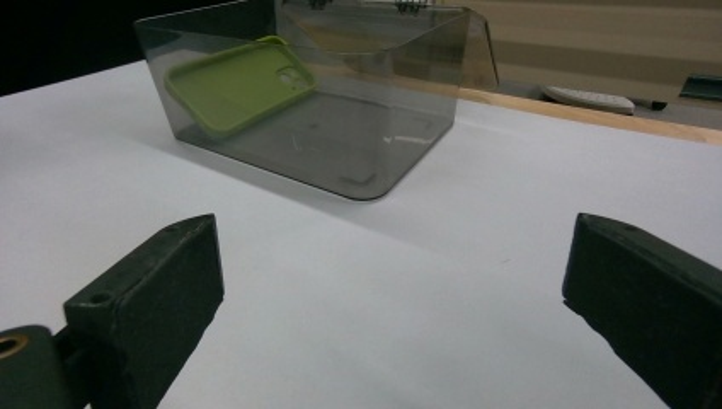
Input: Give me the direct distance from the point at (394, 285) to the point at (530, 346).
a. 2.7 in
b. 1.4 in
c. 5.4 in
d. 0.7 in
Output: a
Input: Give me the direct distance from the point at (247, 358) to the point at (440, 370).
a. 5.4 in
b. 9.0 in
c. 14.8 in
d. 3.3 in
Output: d
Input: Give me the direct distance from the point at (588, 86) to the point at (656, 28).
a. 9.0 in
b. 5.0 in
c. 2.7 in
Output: a
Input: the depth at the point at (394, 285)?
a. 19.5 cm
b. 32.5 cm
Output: a
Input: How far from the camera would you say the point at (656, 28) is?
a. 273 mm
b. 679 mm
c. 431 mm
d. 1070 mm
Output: d
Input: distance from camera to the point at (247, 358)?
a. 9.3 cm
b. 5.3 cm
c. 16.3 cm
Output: c
